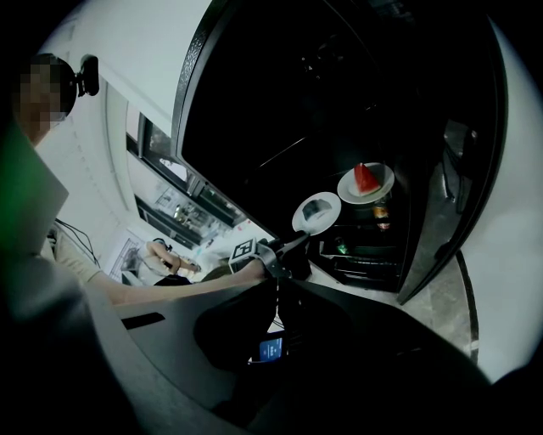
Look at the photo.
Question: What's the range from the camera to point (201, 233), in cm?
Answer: 243.0 cm

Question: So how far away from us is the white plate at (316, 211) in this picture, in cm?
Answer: 34.1 cm

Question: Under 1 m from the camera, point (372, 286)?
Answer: Yes

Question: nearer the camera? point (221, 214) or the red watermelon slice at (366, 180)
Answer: The red watermelon slice at (366, 180)

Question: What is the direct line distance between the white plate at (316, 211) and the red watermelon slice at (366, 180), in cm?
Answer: 14.8 cm

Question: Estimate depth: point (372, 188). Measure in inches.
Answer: 9.8 in

